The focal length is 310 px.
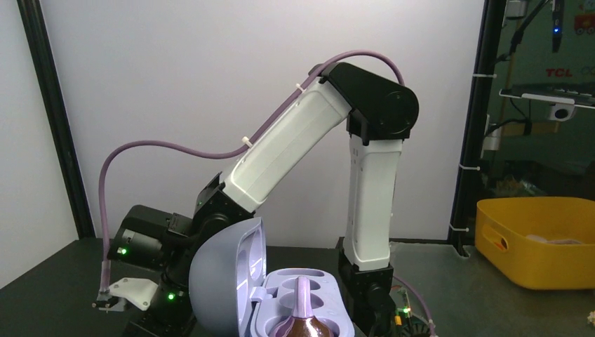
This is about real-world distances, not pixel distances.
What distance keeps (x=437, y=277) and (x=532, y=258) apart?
0.581 ft

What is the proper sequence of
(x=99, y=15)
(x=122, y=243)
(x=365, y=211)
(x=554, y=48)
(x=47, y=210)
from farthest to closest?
(x=47, y=210), (x=99, y=15), (x=554, y=48), (x=365, y=211), (x=122, y=243)

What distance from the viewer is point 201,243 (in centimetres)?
35.4

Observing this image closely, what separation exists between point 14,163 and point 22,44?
27.5 centimetres

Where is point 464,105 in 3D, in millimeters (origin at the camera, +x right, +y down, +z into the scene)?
(373, -148, 689)

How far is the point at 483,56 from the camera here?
63.0cm

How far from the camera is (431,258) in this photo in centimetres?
72.1

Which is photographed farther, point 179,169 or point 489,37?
point 179,169

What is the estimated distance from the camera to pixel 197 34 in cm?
70.1

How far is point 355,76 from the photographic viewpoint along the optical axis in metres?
0.342

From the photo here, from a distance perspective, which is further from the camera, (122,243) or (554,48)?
(554,48)

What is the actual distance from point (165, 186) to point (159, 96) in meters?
0.239

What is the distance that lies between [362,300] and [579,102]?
502 mm

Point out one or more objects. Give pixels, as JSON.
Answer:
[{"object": "purple stem", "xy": [302, 298]}]

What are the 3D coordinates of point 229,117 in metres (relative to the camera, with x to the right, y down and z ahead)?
(-0.176, -0.132, 0.756)

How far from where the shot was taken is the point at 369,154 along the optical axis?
0.388 meters

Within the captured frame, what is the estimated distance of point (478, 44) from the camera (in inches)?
25.42

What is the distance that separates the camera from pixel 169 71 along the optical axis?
732 mm
